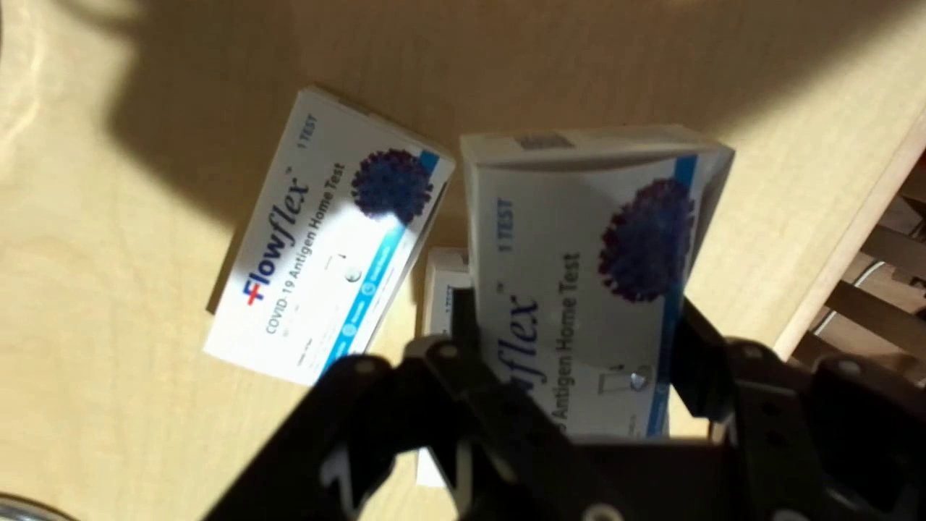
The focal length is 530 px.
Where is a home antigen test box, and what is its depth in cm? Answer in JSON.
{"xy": [355, 183], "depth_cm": 21.0}
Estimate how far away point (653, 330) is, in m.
0.151
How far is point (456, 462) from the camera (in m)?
0.108
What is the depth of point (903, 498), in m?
0.102
